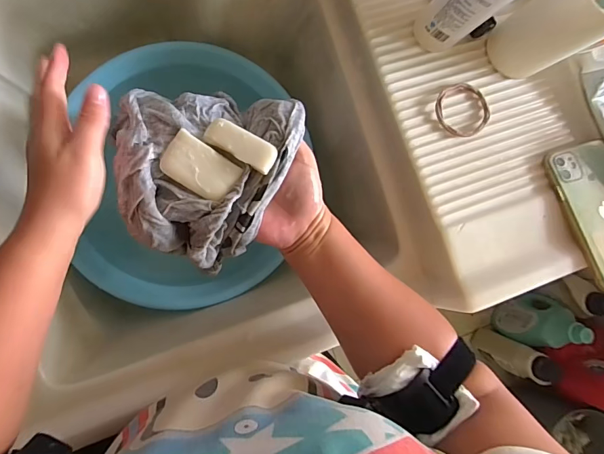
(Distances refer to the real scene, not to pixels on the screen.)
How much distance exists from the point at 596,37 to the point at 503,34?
8.1 cm

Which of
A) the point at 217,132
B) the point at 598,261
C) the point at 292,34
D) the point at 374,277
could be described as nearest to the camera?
the point at 217,132

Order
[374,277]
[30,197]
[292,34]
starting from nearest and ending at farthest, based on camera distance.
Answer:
[30,197] → [374,277] → [292,34]

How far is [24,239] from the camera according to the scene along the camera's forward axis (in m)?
0.234

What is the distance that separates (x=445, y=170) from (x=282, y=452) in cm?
30.7

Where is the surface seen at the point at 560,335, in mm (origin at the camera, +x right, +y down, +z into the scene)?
(835, 341, 1422)

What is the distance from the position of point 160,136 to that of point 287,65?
332 mm

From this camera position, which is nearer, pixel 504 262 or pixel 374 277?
pixel 374 277

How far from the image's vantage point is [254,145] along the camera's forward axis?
0.297 m

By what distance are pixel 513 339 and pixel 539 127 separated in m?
1.278

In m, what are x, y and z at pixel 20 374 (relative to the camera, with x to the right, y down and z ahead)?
(-0.192, 0.100, 0.250)

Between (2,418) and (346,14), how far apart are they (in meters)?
0.469

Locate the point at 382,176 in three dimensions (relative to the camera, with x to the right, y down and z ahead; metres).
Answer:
(0.090, -0.062, 0.456)

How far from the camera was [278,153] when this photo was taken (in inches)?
11.86

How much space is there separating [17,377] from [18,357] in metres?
0.013

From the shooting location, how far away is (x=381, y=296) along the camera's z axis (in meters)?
0.329

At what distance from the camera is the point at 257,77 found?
498 millimetres

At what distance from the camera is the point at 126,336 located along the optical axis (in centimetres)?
45.1

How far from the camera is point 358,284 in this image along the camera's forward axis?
13.06 inches

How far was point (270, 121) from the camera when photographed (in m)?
0.306

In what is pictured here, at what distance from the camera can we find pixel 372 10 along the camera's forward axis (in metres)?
0.402

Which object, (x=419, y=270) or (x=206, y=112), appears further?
(x=419, y=270)

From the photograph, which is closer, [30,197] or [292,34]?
[30,197]
